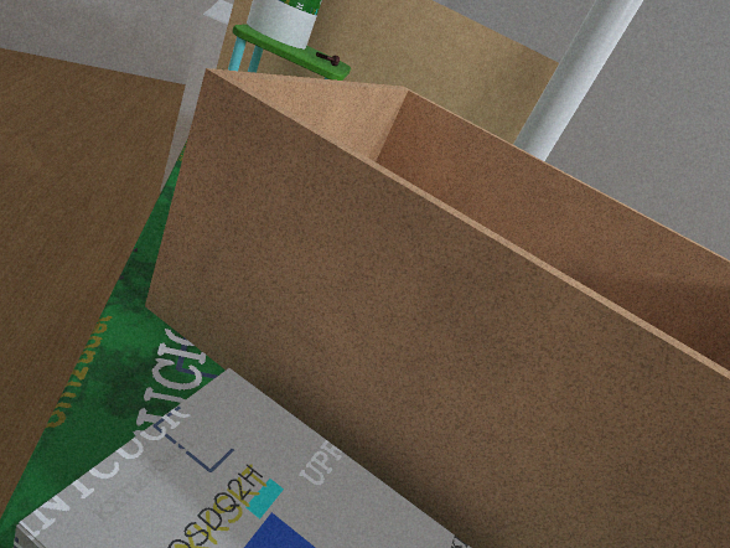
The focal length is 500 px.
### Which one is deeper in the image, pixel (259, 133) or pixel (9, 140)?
pixel (9, 140)

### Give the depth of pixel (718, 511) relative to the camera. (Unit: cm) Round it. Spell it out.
twenty-two centimetres

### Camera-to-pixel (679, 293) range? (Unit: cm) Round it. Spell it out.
forty-seven centimetres

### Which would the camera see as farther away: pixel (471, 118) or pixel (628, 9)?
pixel (471, 118)

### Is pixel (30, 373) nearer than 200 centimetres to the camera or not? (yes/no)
yes

